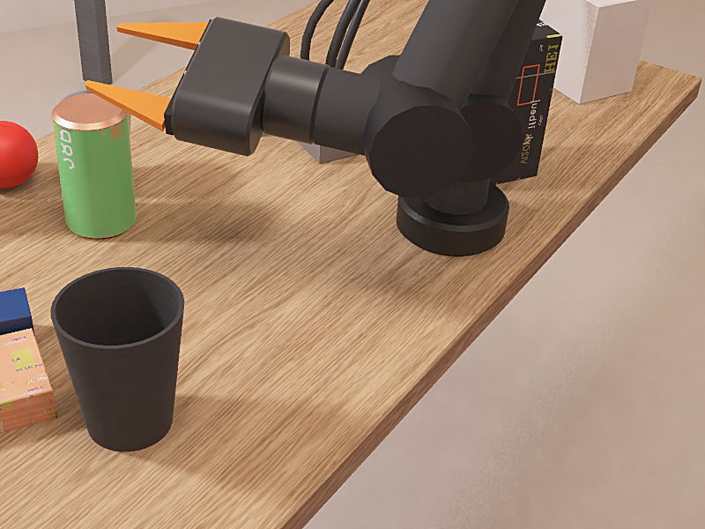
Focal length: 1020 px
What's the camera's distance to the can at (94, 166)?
The distance from the camera to the can at (94, 166) is 90.6 centimeters.
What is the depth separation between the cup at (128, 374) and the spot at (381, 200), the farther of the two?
The camera's distance to the spot at (381, 200) is greater than its distance to the cup at (128, 374) by 35.0 centimeters.
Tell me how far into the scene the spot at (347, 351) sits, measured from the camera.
The camera sees the spot at (347, 351) at a depth of 84.7 centimeters.
